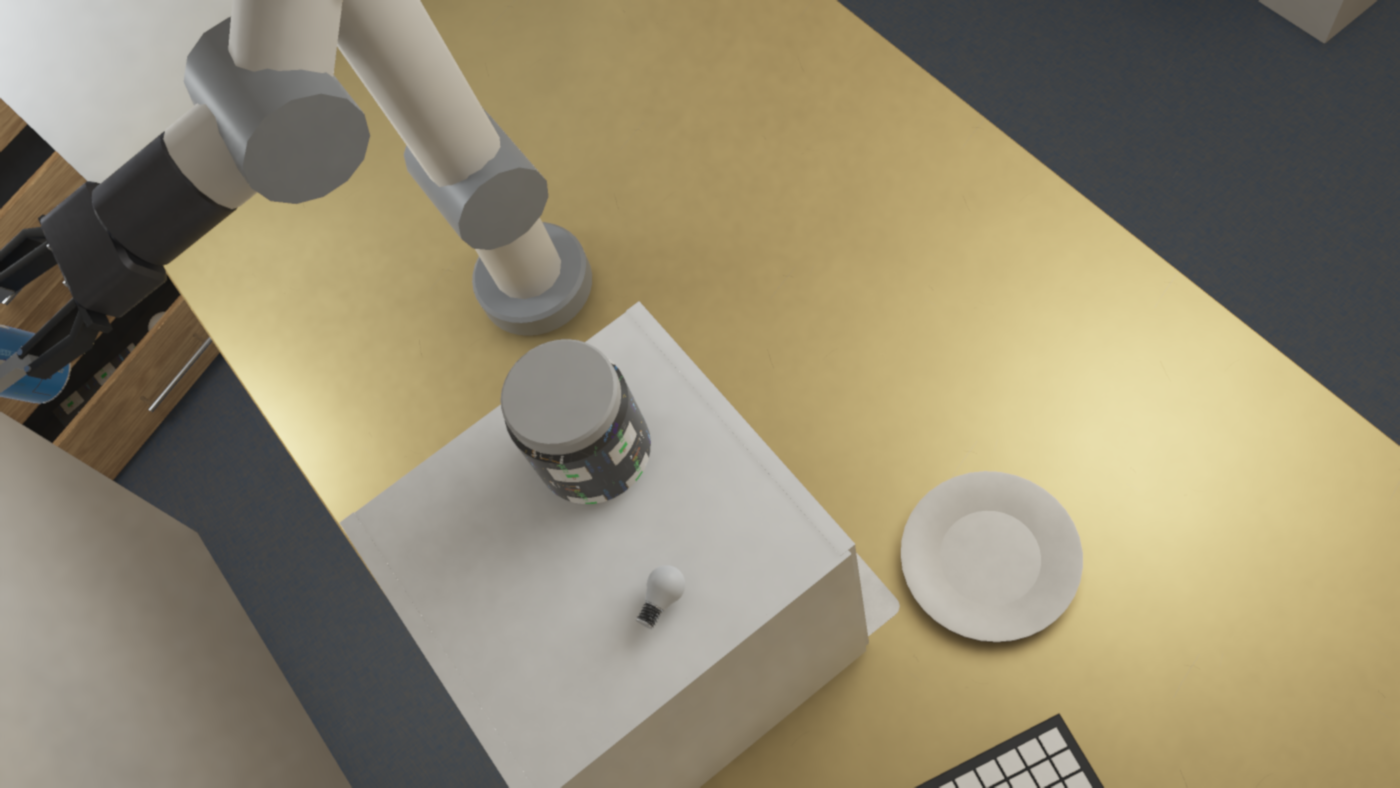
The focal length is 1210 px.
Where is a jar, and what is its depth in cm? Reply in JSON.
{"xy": [575, 421], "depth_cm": 76.4}
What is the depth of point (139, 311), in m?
2.164
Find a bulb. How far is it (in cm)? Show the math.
Position in the image: (660, 593)
Edges: (635, 619), (678, 570)
Apparent span = sqrt((678 - 635)**2 + (619 - 570)**2) = 65 px
Real span ~ 4.3 cm
Distance = focal length * real span / apparent span = 1210 * 4.3 / 65 = 80.0 cm
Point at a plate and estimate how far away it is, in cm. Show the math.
Position in the image: (991, 556)
Edges: (928, 492), (1055, 619)
Apparent span = sqrt((1055 - 928)**2 + (619 - 492)**2) = 180 px
Real span ~ 15.2 cm
Distance = focal length * real span / apparent span = 1210 * 15.2 / 180 = 102.2 cm
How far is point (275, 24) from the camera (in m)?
0.792
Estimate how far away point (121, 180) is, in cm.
83.4
